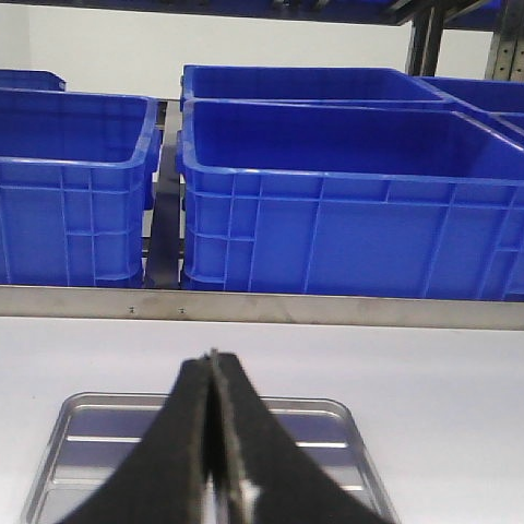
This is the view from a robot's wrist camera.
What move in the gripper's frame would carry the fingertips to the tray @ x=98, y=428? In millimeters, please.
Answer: Move the gripper 85 mm to the left, 210 mm down and 251 mm forward.
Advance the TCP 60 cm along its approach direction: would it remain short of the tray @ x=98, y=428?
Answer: No.
